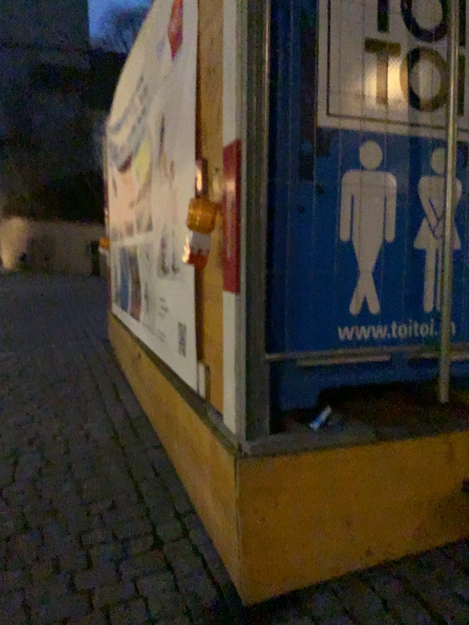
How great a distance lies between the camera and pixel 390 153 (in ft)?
6.43

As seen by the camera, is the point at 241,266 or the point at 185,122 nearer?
the point at 241,266

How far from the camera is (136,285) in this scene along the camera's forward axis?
391cm

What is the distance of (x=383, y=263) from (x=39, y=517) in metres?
1.87

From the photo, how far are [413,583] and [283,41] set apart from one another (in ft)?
6.30

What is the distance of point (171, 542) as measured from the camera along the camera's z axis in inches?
83.5

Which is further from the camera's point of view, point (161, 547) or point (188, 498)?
point (188, 498)

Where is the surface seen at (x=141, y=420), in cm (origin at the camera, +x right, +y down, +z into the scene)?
(-62, 77, 352)

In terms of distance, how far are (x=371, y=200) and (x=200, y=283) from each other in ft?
2.55

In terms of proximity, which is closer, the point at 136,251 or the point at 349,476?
the point at 349,476

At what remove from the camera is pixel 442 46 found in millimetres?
1893

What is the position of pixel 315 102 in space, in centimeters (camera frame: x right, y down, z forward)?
(28, -71, 182)

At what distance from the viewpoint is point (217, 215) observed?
6.25ft

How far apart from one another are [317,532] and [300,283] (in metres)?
0.88

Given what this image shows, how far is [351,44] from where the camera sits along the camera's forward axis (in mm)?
1860

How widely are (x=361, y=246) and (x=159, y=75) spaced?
5.56 feet

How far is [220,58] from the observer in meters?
1.99

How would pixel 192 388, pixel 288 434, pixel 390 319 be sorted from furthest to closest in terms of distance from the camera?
1. pixel 192 388
2. pixel 390 319
3. pixel 288 434

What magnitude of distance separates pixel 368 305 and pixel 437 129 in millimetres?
730

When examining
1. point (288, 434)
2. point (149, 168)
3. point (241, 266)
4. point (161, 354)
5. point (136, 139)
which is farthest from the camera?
point (136, 139)

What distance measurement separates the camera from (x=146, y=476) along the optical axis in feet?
8.89

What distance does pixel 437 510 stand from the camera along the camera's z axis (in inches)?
78.4

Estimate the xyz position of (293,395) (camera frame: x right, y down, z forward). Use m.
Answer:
(0.22, 0.34, 1.96)
